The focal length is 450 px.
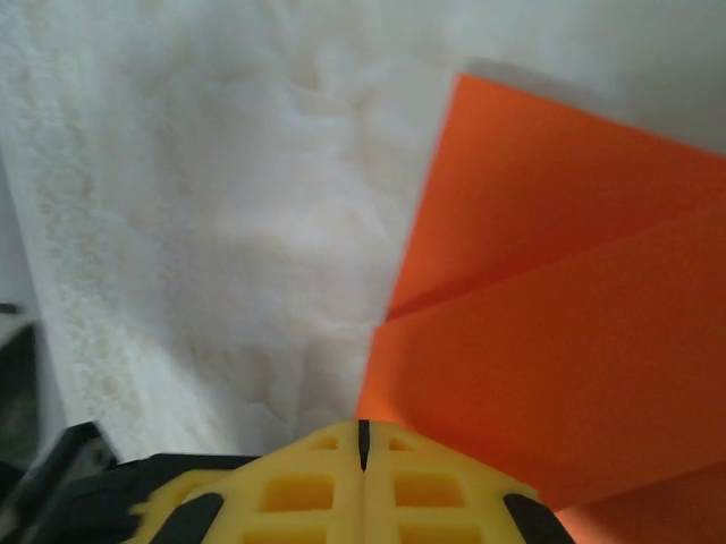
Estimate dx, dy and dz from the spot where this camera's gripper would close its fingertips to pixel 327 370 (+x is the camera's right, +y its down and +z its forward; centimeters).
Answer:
(-1.1, -0.8, 3.9)

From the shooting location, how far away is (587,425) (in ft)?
0.251

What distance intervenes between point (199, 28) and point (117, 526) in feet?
0.490

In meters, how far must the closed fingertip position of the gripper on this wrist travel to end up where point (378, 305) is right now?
0.033

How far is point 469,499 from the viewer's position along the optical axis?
0.063 metres

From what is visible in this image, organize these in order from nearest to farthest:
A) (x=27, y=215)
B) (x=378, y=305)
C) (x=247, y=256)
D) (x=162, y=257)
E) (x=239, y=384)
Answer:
1. (x=378, y=305)
2. (x=247, y=256)
3. (x=239, y=384)
4. (x=162, y=257)
5. (x=27, y=215)

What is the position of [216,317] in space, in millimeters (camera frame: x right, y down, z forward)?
(-60, 17, 181)

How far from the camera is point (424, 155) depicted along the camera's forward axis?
0.092 m

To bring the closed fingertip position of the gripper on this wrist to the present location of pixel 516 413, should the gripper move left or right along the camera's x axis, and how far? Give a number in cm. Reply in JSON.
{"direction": "right", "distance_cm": 3.0}

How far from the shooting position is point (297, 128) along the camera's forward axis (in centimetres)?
11.9

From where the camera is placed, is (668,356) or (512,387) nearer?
(668,356)

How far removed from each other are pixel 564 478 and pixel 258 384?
0.378ft

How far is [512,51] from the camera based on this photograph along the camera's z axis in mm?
75

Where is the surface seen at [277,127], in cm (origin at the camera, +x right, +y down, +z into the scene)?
(-2.4, -4.2, 12.5)

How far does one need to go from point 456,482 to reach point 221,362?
0.456 ft

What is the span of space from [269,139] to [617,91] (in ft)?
0.301

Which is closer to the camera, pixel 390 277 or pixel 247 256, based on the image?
pixel 390 277

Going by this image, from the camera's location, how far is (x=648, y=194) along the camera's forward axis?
63 millimetres

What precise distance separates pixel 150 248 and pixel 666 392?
0.713 feet

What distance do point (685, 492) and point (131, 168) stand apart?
9.28 inches

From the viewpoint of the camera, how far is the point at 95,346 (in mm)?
357

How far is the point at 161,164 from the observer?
0.188 meters

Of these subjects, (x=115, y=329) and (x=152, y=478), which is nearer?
(x=152, y=478)

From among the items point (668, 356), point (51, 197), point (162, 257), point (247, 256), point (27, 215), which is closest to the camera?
point (668, 356)

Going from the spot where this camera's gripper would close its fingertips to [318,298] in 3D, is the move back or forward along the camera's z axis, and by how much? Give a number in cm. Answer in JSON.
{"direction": "forward", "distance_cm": 3.5}

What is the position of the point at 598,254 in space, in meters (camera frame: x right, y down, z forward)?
(0.037, -0.004, 0.069)

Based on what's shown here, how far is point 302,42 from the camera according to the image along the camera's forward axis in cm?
11.0
